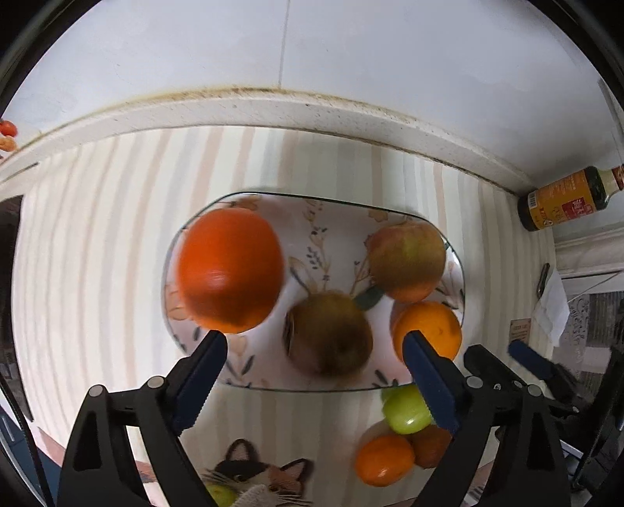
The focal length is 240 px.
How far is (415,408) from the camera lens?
0.550ft

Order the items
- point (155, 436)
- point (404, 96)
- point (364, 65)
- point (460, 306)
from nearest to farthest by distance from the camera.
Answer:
point (155, 436) → point (364, 65) → point (404, 96) → point (460, 306)

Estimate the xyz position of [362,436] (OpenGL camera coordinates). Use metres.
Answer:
(0.052, -0.182, -0.202)

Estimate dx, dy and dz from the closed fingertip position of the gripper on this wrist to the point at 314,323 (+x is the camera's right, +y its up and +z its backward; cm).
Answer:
(0.1, -0.2, -1.6)

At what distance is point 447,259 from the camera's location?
0.213 metres

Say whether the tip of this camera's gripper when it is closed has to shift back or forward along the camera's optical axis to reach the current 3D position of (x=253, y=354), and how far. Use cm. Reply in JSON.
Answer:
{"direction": "forward", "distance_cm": 5.6}

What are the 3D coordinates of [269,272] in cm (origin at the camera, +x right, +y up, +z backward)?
(-2.7, -0.4, -14.3)

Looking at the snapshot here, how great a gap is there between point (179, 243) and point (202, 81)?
158mm

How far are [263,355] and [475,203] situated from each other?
0.312m

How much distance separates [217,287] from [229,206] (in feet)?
0.283

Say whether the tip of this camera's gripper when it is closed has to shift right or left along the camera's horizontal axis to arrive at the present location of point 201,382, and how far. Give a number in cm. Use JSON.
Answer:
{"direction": "left", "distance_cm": 4.4}

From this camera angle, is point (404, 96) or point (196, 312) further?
point (404, 96)

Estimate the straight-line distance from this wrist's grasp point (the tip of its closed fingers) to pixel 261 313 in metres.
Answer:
0.037

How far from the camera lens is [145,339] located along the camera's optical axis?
180 mm

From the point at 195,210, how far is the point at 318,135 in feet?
0.486

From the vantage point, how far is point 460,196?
0.838ft

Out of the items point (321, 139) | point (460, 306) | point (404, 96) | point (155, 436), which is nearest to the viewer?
point (155, 436)

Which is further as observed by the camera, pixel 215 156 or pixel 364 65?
pixel 215 156

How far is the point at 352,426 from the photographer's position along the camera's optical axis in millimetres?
202

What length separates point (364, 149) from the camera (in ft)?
0.780

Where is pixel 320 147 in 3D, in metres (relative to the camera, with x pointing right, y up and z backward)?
(0.007, 0.123, -0.230)

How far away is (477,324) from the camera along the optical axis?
0.240 m

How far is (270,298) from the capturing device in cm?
14.7

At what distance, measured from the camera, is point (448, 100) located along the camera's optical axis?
0.543 ft

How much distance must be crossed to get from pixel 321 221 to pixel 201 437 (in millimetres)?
246

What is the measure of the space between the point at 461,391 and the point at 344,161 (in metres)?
0.229

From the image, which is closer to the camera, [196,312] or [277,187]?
[196,312]
